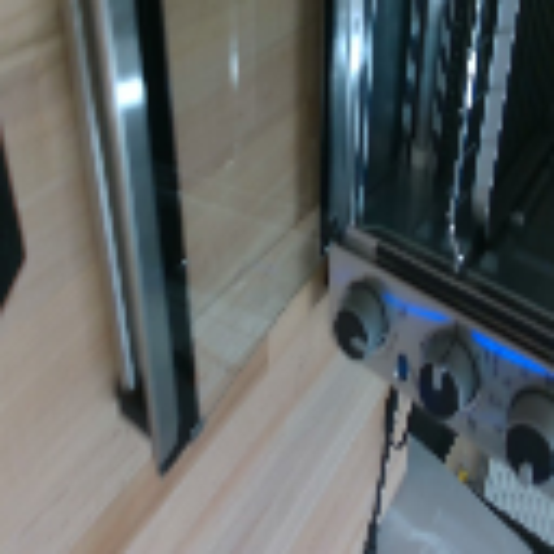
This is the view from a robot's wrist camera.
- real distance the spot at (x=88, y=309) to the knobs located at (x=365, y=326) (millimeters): 185
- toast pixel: not in frame
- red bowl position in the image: red bowl not visible
